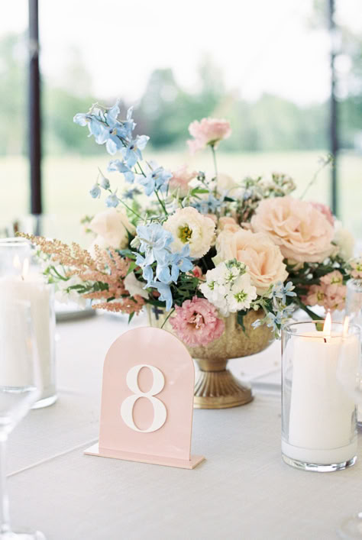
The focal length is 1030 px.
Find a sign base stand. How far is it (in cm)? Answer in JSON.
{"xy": [145, 457], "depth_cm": 123.8}
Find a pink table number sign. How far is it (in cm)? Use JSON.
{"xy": [147, 400], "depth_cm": 125.7}
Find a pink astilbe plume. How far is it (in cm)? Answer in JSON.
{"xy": [92, 273], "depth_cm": 136.8}
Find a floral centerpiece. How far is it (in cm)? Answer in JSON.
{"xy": [200, 249], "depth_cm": 128.9}
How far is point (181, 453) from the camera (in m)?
1.227
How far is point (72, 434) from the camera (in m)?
1.332
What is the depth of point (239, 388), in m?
1.456
